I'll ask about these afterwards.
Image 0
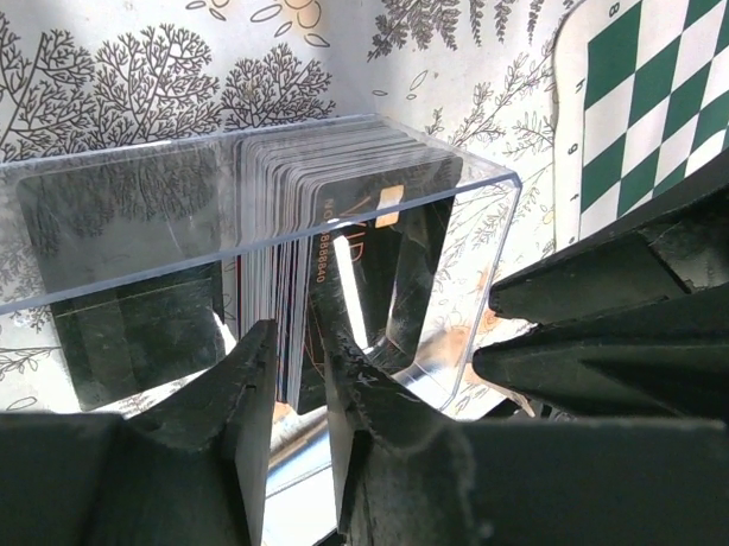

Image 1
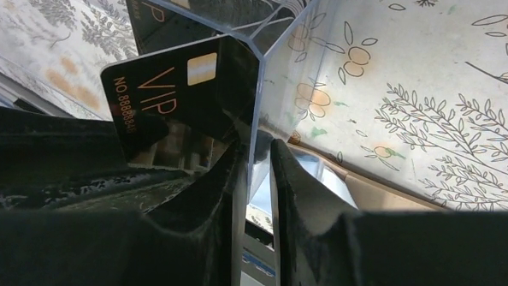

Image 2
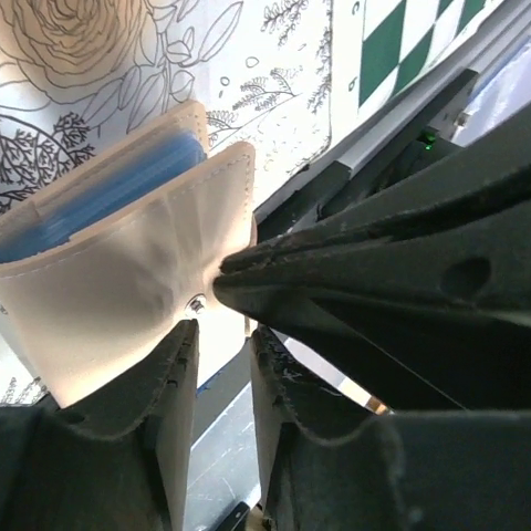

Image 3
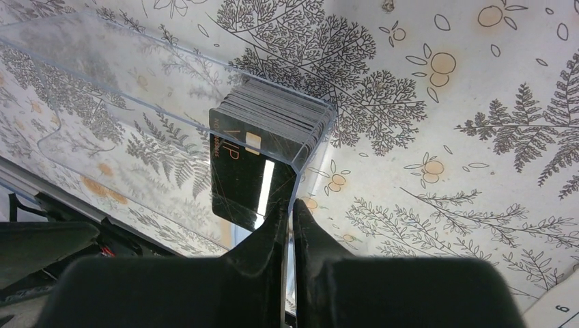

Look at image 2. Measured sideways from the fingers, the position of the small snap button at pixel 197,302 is 0.3 in to the left.
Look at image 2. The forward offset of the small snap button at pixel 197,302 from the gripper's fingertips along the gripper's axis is 0.3 in.
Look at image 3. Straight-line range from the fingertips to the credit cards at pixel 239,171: 1.4 in.
